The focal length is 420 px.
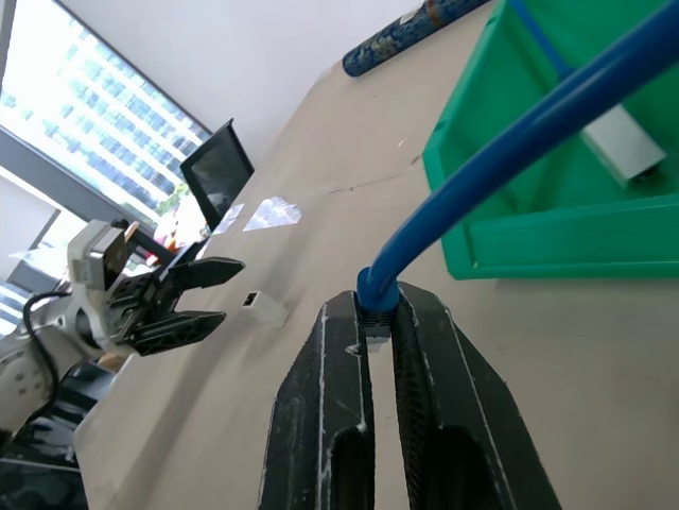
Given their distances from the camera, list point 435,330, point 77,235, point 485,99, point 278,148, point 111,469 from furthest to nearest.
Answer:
point 278,148, point 111,469, point 77,235, point 485,99, point 435,330

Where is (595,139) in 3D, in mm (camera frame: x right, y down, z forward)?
(119, -52, 187)

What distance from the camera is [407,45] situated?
22.25 inches

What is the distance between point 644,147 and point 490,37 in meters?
0.090

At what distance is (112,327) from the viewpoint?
0.337m

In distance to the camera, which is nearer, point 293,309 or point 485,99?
point 485,99

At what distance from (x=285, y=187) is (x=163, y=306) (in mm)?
253

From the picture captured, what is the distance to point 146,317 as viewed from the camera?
0.351 meters

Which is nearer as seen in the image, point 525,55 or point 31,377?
point 525,55

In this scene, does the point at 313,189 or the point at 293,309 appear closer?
the point at 293,309

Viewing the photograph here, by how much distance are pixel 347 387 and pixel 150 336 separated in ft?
1.009

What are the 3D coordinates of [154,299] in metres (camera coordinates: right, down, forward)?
(-0.152, 0.038, 0.356)

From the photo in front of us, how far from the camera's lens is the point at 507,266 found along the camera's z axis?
18.2 cm

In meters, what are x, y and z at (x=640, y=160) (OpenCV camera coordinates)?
(0.134, -0.041, 0.180)

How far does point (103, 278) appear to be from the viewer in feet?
1.045

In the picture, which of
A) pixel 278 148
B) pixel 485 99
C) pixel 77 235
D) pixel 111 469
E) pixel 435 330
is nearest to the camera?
pixel 435 330

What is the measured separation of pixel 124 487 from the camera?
0.371 m

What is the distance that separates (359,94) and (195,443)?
471 millimetres

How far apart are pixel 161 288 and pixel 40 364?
11.8cm

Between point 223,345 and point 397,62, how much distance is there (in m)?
0.418

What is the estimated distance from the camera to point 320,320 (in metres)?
0.080

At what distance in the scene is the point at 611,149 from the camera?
185 millimetres

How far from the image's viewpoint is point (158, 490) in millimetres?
329
